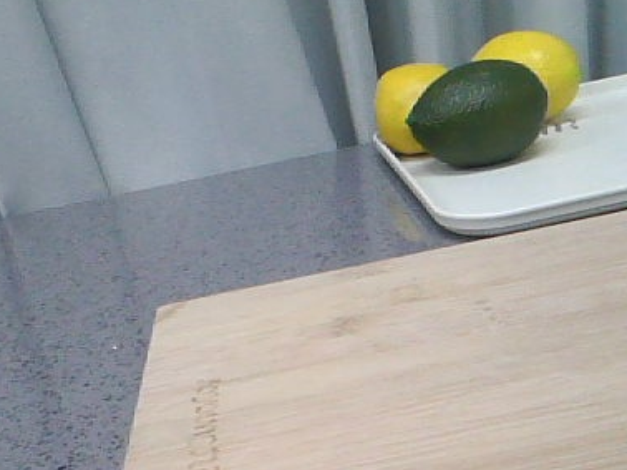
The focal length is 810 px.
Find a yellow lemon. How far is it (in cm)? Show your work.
Position in the image: (400, 87)
Opposite edges: (392, 148), (415, 63)
Size in pixels = √((415 − 392)² + (148 − 63)²) = 88 px
Real size ≈ 5.8 cm
Depth = focal length × real size ÷ size in pixels = 810 × 5.8 ÷ 88 = 53.4 cm
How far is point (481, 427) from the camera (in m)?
0.237
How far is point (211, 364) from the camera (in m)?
0.308
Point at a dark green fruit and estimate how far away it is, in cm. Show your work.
Position in the image: (478, 117)
Opposite edges: (445, 75), (521, 151)
Size in pixels = √((521 − 445)² + (151 − 75)²) = 107 px
Real size ≈ 6.7 cm
Depth = focal length × real size ÷ size in pixels = 810 × 6.7 ÷ 107 = 50.7 cm
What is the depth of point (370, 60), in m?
0.654
